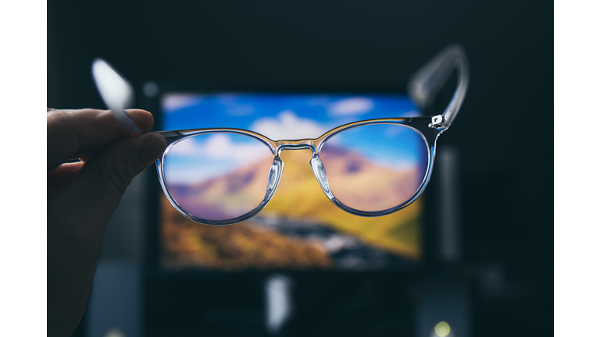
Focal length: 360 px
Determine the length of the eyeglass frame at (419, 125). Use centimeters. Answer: 15.1 centimeters
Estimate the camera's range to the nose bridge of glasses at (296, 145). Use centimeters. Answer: 17.3 centimeters
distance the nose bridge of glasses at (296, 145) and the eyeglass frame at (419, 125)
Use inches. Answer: 2.3 inches
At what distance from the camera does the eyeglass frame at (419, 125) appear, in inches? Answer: 6.4 inches
